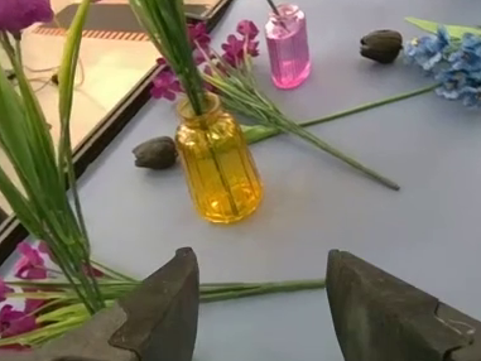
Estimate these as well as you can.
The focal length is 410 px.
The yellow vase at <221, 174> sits 13 inches from the camera.
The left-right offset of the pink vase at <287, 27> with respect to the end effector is 2 inches right.
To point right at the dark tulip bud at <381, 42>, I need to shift 6 inches right and 2 inches up.
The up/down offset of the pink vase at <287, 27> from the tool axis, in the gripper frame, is 3 inches up.
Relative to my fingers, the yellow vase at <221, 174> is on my left.
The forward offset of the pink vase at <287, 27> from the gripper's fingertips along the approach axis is 16 inches.
